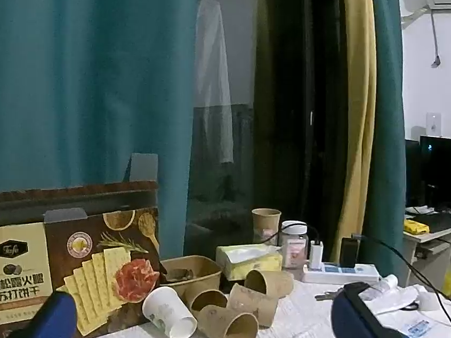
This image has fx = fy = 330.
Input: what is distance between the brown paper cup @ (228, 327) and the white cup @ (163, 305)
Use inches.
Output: I get 5.0 inches.
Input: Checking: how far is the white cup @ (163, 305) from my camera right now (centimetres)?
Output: The depth is 53.5 centimetres.
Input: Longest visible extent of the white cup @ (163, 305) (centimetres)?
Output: My estimate is 10.3 centimetres.
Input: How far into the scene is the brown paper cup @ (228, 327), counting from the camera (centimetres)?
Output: About 46.5 centimetres from the camera.
